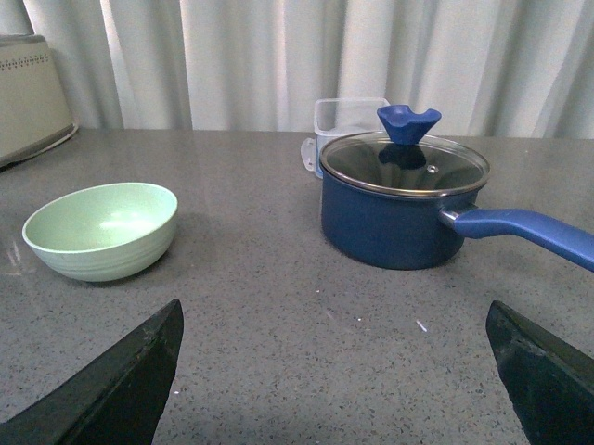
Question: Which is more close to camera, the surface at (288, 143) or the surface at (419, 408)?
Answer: the surface at (419, 408)

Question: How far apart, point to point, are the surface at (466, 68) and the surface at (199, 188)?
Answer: about 0.532 metres

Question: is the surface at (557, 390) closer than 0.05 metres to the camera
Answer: no

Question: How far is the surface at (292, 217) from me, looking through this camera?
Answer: about 0.461 metres

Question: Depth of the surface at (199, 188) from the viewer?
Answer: about 0.532 metres

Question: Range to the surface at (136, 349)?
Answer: about 0.078 metres

